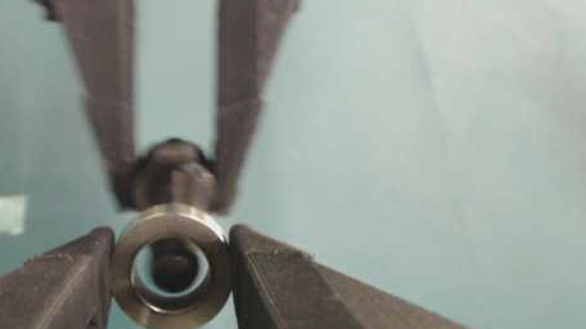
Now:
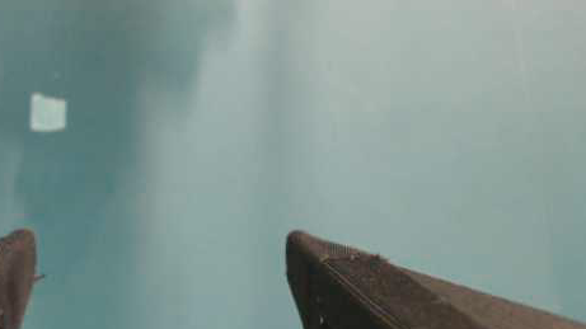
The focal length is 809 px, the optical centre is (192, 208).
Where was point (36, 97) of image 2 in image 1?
out of view
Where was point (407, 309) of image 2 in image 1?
on the gripper
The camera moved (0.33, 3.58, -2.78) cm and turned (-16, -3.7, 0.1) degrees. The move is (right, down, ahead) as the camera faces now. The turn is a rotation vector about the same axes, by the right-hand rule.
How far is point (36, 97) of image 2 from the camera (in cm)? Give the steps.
In image 1: out of view, so can't triangulate
Estimated depth ≈ 28.5 cm
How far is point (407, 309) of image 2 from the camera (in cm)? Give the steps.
In image 1: it moves with the camera, so can't triangulate
Estimated depth ≈ 9.9 cm
